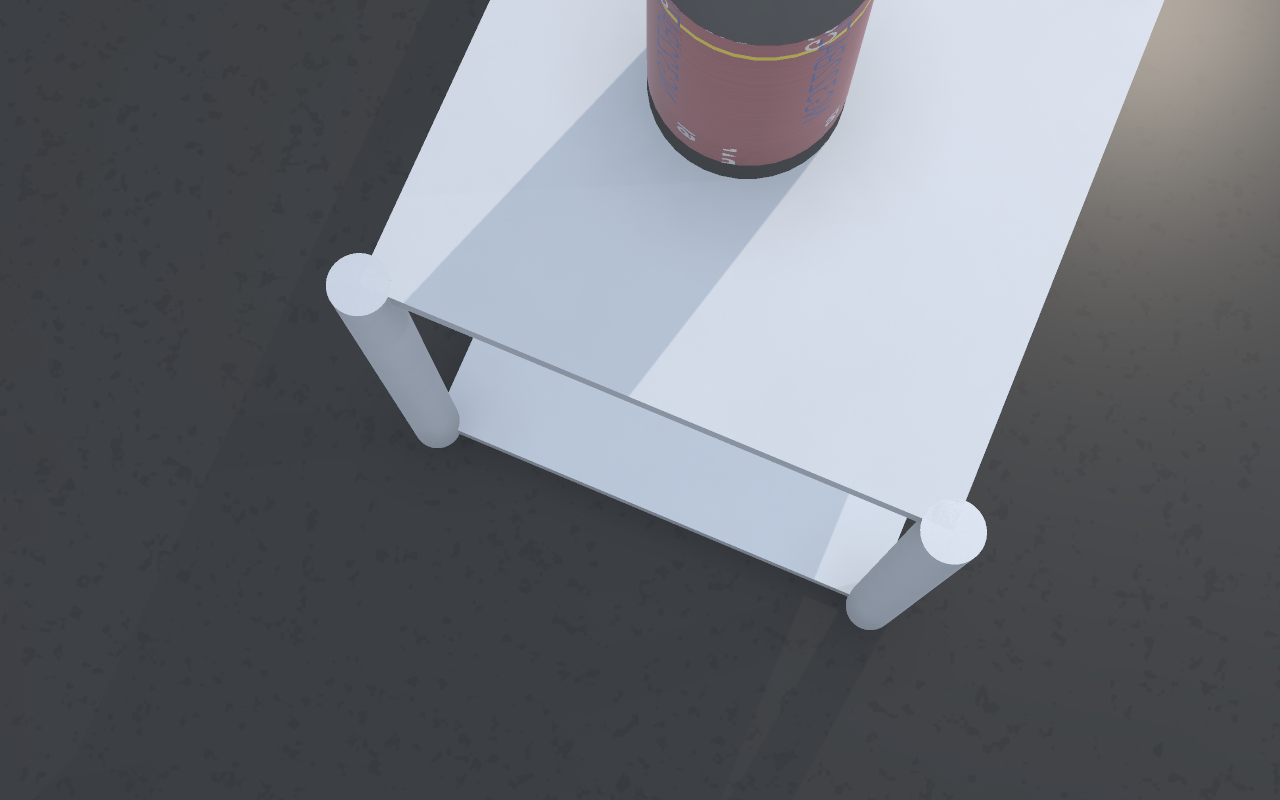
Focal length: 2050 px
* **camera range to the spot at x=698, y=567:** 0.925 meters
* **depth to the spot at x=543, y=403:** 0.930 meters
* **distance the spot at x=358, y=716 to the spot at x=49, y=4:** 0.371 meters
* **the spot at x=49, y=4 depth (from camera):** 0.979 meters
* **the spot at x=969, y=533 distance to camera:** 0.666 meters
